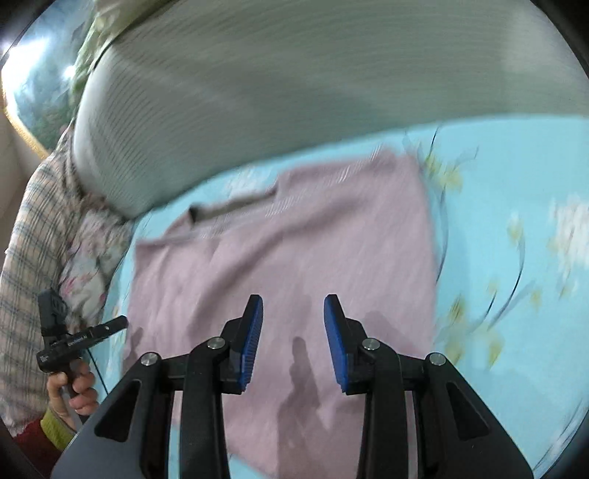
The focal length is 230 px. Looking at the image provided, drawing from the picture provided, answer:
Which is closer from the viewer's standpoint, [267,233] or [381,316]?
[381,316]

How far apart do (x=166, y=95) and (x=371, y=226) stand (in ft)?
1.067

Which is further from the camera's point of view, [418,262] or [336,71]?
[336,71]

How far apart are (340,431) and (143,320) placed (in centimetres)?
26.5

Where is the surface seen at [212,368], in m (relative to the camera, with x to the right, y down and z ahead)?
(-0.026, 0.041, 0.063)

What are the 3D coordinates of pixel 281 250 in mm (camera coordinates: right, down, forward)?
(-10, 6, 199)

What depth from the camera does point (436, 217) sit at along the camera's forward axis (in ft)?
0.512

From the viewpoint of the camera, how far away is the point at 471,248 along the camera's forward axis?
12.9 cm

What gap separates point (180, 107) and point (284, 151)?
0.173 m

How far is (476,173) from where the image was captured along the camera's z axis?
15.0 cm

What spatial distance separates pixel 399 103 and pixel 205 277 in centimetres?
28.6

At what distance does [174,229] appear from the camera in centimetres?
28.9

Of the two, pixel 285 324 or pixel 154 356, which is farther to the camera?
pixel 285 324

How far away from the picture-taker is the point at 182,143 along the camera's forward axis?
0.318 m

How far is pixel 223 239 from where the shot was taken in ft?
0.767

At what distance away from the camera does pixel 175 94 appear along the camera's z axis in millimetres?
239

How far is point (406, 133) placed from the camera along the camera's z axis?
223mm
